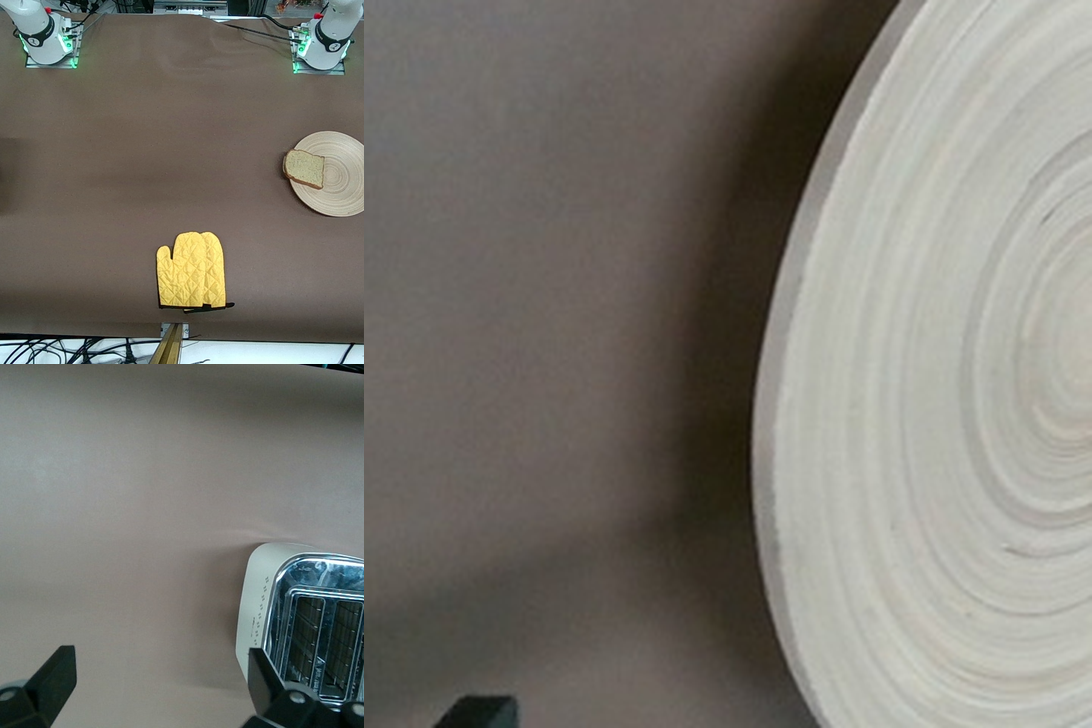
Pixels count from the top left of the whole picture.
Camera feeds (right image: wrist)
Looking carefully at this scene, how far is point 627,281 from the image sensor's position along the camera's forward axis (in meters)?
0.251

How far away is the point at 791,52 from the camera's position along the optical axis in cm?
25.9

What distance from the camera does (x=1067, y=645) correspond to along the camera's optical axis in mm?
356

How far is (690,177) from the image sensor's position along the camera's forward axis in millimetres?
253

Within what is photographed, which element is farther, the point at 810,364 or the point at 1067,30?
the point at 1067,30

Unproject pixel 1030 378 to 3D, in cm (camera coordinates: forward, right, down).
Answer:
(32.7, 9.1, 0.4)

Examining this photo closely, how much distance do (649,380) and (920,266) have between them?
0.236ft

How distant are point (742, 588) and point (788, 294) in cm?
9.8

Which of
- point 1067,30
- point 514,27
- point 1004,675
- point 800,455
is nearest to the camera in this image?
point 514,27

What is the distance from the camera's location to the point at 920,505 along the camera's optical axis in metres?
0.300

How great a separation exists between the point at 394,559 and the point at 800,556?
8.3 cm

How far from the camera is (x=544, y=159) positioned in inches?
9.13

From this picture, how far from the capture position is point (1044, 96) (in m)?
0.287

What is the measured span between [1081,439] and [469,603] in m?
0.196

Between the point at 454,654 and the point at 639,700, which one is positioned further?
the point at 639,700

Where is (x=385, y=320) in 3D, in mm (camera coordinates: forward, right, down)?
(223, -63, -9)

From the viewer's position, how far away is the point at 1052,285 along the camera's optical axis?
32.1 centimetres
